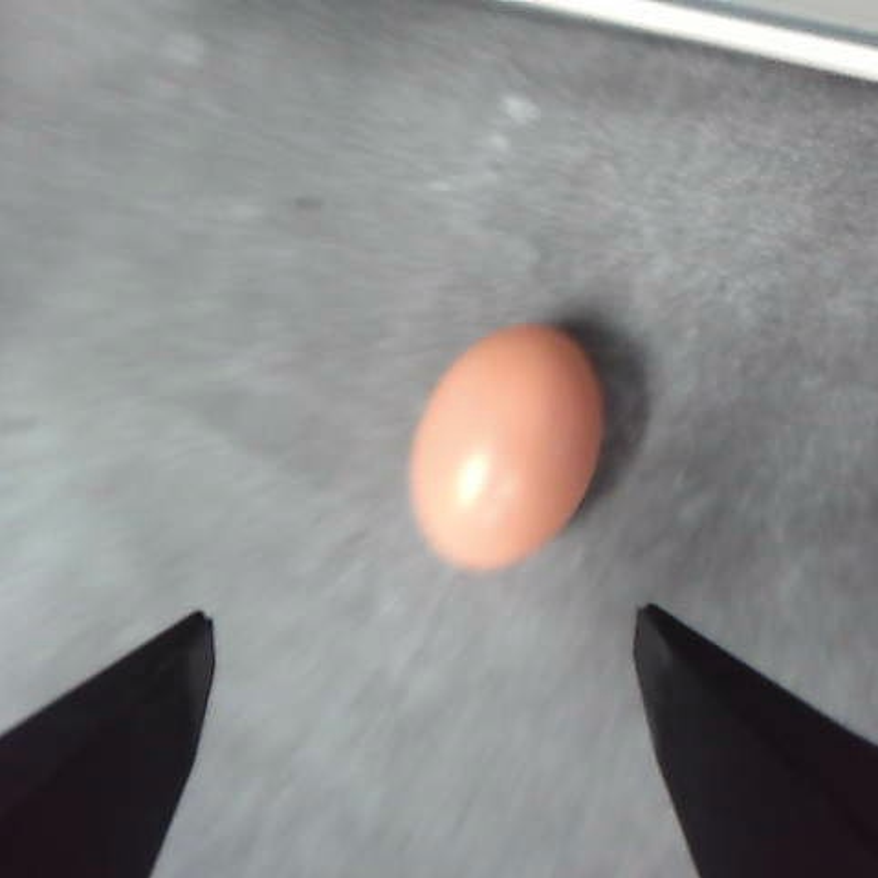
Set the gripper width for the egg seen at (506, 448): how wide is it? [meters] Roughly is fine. Maybe 0.04 meters.
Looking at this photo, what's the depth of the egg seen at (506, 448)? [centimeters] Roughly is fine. 19 centimeters, roughly.
